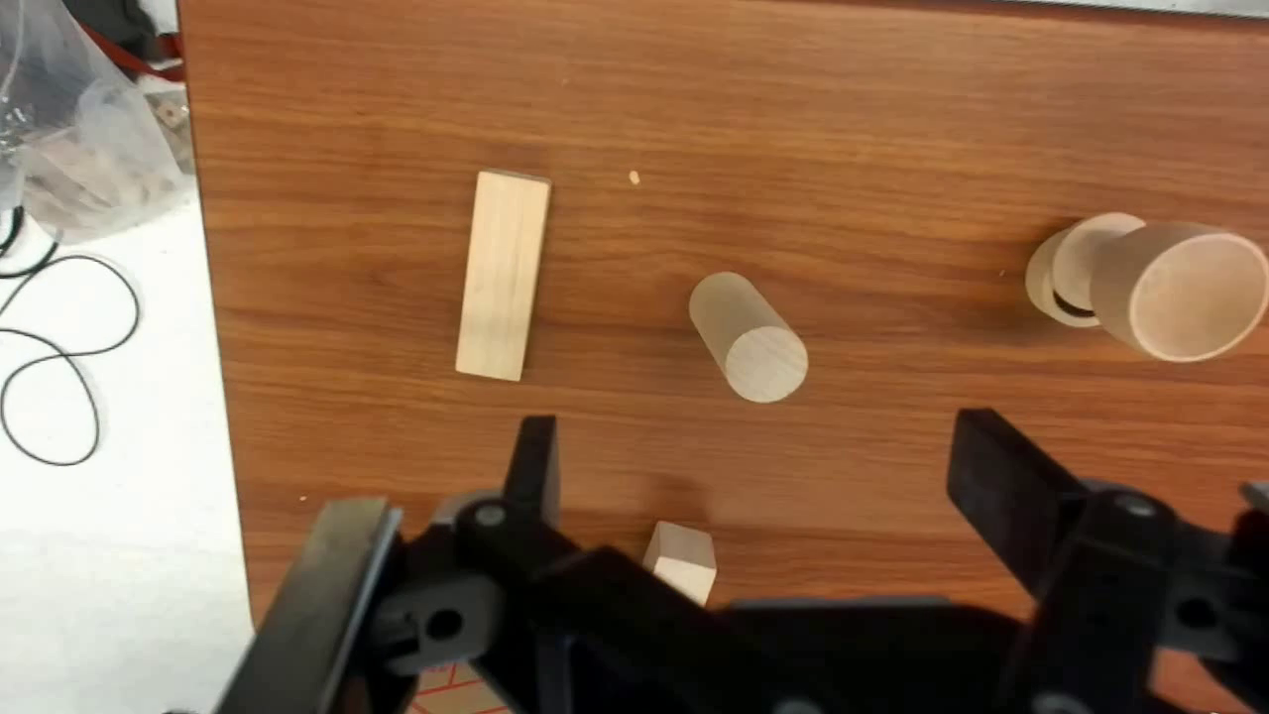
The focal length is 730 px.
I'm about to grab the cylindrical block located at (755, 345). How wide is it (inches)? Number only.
1.2
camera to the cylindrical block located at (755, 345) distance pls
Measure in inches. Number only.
10.6
